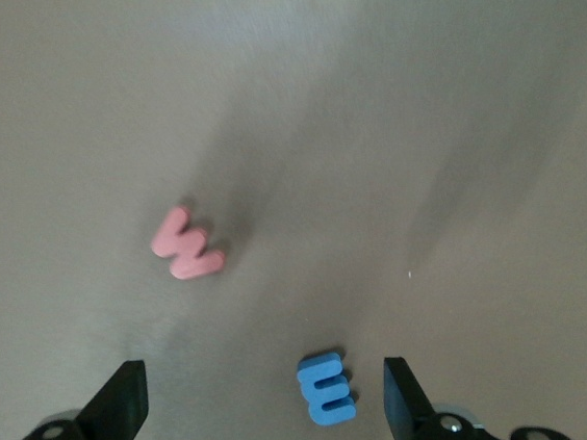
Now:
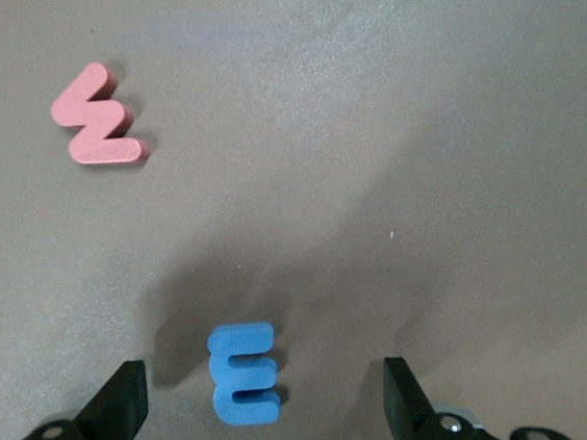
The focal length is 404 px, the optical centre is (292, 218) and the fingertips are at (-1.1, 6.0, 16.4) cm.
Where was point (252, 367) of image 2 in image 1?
[331, 386]
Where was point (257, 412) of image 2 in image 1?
[340, 413]
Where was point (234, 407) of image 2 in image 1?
[324, 414]
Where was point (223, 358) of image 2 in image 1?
[310, 384]
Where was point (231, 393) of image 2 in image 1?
[320, 405]
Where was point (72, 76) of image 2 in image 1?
[160, 220]
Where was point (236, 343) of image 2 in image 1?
[318, 373]
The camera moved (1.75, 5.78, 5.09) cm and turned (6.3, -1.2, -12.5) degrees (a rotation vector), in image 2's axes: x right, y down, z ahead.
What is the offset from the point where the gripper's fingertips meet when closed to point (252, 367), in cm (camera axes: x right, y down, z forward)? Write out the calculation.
Match in image 1: (331, 386)
Lens distortion: small
Corrected for the turn = (331, 386) rotated by (-6.3, 1.2, 12.5) degrees = (297, 447)
Disparity in y = 447 - 367 = 80 px
Pixels from centre = 447 - 218 = 229 px
Depth = (focal length * move down - pixels from centre * move ahead) / disparity = (404 * 5.78 - 229 * 5.09) / 80 = (2335.12 - 1165.61) / 80 = 1169.51 / 80 = 14.6 cm
Right of the camera = (x - centre x) * depth / focal length = (252 - 292) * 14.6 / 404 = -1.4 cm
Down from the camera = (y - centre y) * depth / focal length = (367 - 218) * 14.6 / 404 = 5.4 cm
From the fingertips = (right, down, depth) - fingertips = (-1.4, 5.4, 14.6) - (-1.1, 6.0, 16.4) = (-0.3, -0.6, -1.8) cm
Between the fingers? yes
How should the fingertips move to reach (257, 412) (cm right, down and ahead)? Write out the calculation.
Match in image 1: (340, 413)
Lens distortion: small
Corrected for the turn = (340, 413) rotated by (-6.3, 1.2, 12.5) degrees = (301, 478)
Disparity in y = 478 - 412 = 66 px
Pixels from centre = 478 - 218 = 260 px
Depth = (focal length * move down - pixels from centre * move ahead) / disparity = (404 * 5.78 - 260 * 5.09) / 66 = (2335.12 - 1323.4) / 66 = 1011.72 / 66 = 15.3 cm
Right of the camera = (x - centre x) * depth / focal length = (257 - 292) * 15.3 / 404 = -1.3 cm
Down from the camera = (y - centre y) * depth / focal length = (412 - 218) * 15.3 / 404 = 7.3 cm
From the fingertips = (right, down, depth) - fingertips = (-1.3, 7.3, 15.3) - (-1.1, 6.0, 16.4) = (-0.2, 1.3, -1.1) cm
Between the fingers? maybe
